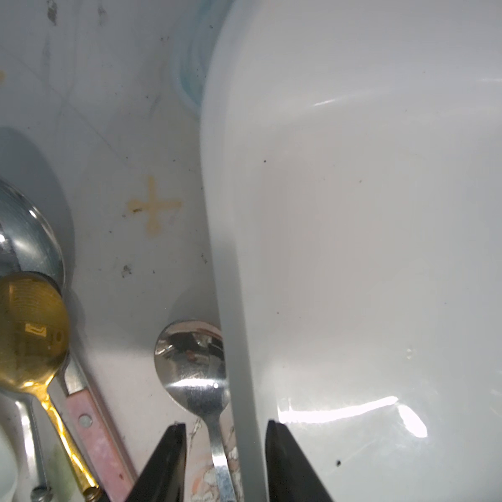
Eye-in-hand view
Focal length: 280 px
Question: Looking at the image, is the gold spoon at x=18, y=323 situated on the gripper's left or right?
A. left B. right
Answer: A.

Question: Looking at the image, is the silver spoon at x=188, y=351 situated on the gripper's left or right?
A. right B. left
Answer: B.

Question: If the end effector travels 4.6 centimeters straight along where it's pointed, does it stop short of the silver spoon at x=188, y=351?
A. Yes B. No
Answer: B.

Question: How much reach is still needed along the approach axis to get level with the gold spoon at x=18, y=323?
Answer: 3.0 centimeters

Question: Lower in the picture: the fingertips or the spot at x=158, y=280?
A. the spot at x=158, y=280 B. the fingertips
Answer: B.

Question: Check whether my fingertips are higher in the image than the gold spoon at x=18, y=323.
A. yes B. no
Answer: B.

